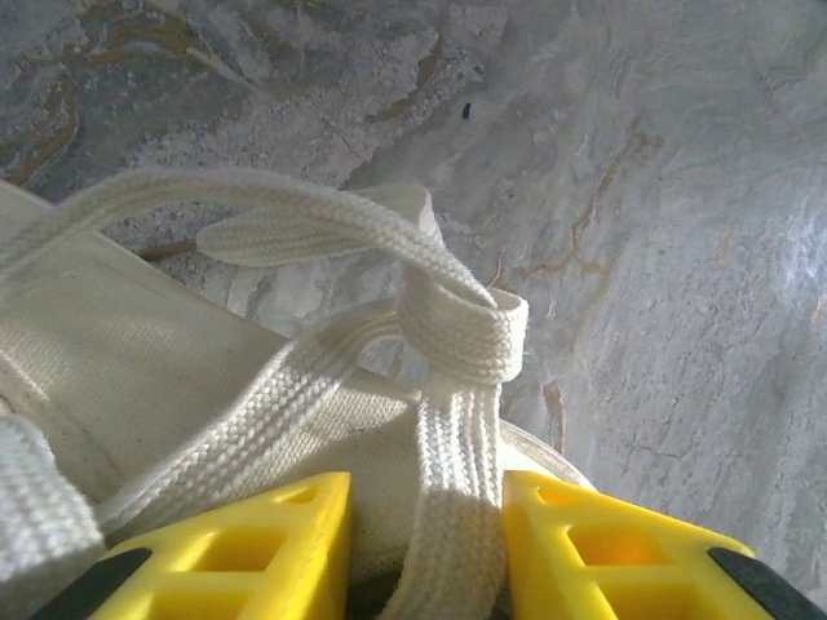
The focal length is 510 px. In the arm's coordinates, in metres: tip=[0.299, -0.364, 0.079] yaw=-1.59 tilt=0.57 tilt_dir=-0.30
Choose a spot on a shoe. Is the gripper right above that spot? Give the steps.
Shoe: at (157, 410)
Where the gripper would land: (426, 501)
Offset right in the image ≈ -0.048 m
Offset up in the image ≈ 0.017 m
Image right, in the arm's axes = (cos(yaw), sin(yaw)) = (cos(-1.59), sin(-1.59)) = (-0.019, -1.000)
Image up, in the arm's axes = (-sin(yaw), cos(yaw)) = (1.000, -0.019)
Move = offset right × image right + offset up × image up = -0.048 × (-0.019, -1.000) + 0.017 × (1.000, -0.019) = (0.018, 0.048) m
Target = tip + move = (0.299, -0.364) + (0.018, 0.048) = (0.317, -0.316) m
Distance to move = √(0.018² + 0.048²) = 0.051 m
Lined up (within 0.02 m)? 0.051 ≥ 0.02, so no
